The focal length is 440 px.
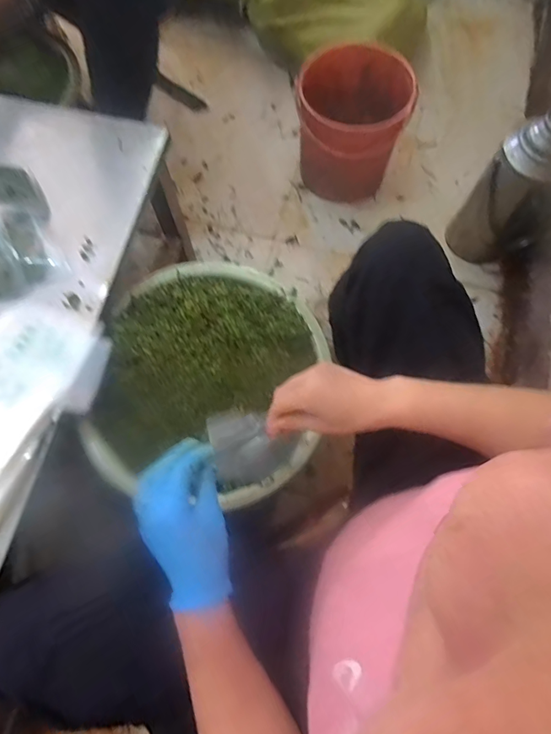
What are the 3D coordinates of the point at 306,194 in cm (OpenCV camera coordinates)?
(8.6, -48.0, 120.4)

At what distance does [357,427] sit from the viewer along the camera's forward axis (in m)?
0.439

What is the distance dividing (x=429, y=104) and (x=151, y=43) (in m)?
0.871

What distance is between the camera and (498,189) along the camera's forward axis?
917 mm

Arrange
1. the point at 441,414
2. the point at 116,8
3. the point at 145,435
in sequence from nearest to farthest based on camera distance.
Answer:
1. the point at 441,414
2. the point at 145,435
3. the point at 116,8

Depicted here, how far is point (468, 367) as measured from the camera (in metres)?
0.517

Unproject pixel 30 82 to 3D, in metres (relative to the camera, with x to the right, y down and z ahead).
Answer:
(-0.507, -0.587, 0.888)

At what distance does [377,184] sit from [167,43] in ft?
2.893

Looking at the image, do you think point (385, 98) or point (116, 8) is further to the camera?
point (385, 98)

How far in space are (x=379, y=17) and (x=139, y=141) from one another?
81.9 cm

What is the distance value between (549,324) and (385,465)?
60.4 centimetres

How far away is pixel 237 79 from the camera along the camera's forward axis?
1.337m

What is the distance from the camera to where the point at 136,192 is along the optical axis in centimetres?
66.0

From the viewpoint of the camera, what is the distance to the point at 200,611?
399 millimetres

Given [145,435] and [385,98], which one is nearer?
[145,435]

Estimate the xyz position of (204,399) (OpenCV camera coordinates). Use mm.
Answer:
(-100, 45, 614)

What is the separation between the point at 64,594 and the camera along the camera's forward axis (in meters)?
0.548

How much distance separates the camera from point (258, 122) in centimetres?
129.6

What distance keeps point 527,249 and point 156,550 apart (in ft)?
3.240

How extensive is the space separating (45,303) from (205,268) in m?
0.249

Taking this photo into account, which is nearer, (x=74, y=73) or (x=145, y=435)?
(x=145, y=435)

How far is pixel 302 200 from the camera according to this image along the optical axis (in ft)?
3.930

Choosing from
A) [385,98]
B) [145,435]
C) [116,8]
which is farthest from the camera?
[385,98]
